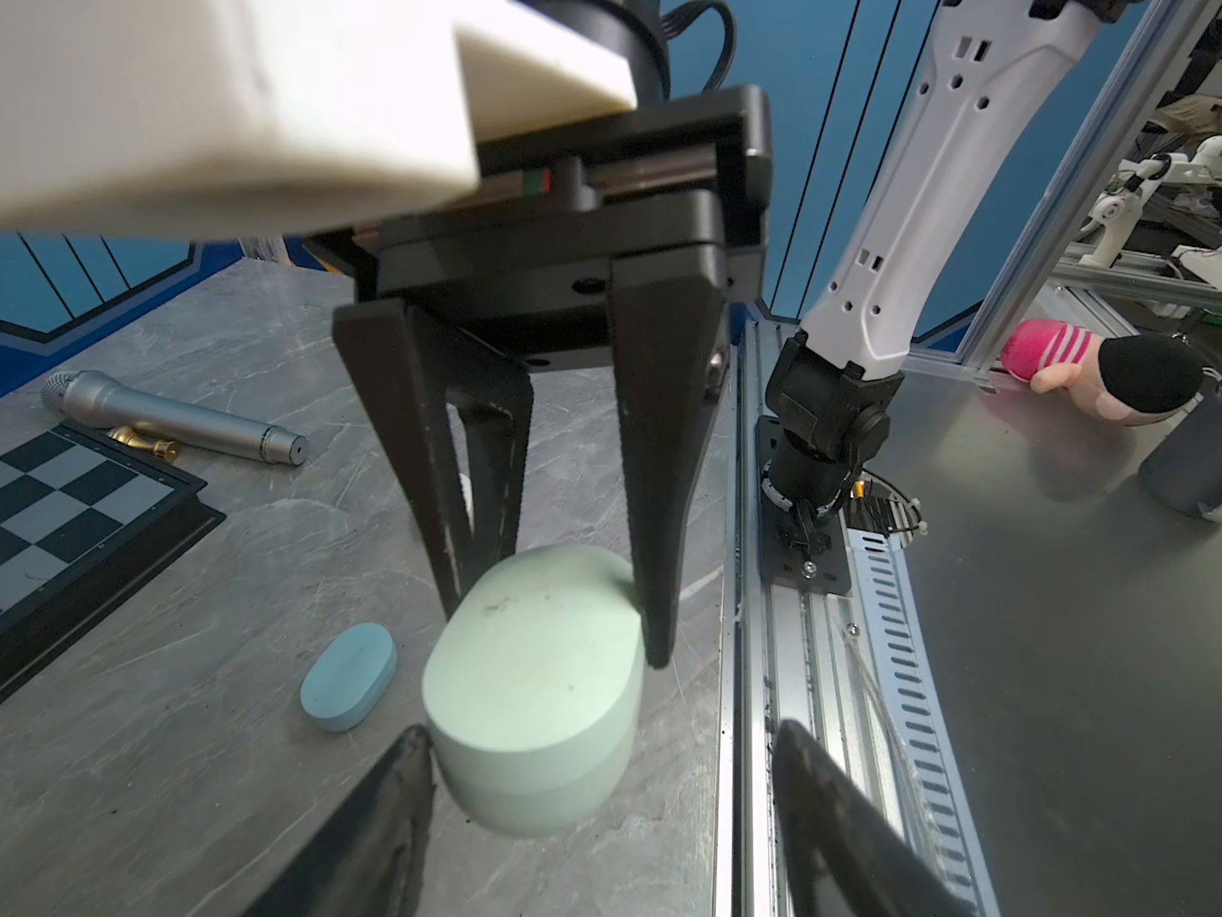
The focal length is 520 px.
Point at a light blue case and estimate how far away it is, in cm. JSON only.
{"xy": [352, 672], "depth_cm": 31.7}
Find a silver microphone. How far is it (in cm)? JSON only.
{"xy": [83, 395], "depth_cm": 45.2}
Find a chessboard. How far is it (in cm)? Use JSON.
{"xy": [11, 559], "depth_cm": 34.0}
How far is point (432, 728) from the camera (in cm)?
8.9
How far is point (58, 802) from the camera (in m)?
0.281
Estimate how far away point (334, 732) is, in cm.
31.6
